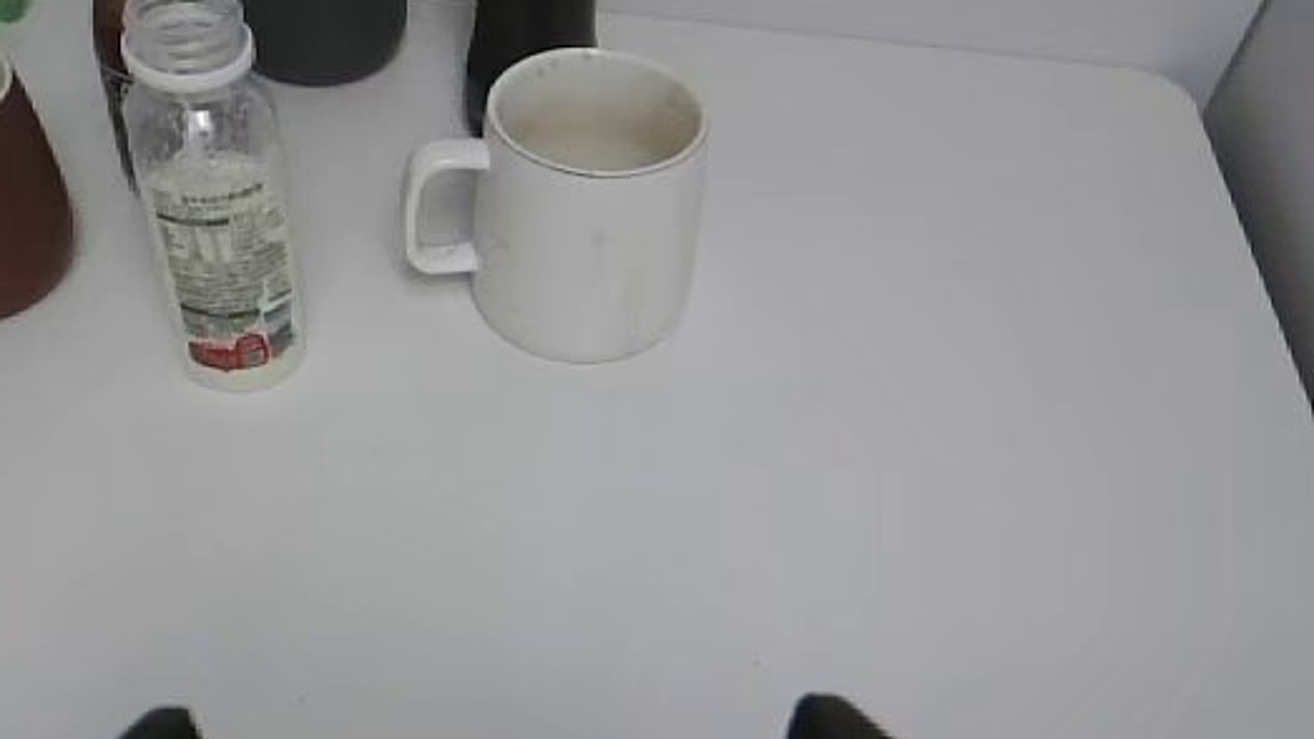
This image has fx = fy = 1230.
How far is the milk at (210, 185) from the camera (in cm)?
39.6
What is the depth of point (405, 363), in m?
0.480
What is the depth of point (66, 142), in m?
0.552
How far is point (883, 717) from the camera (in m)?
0.394
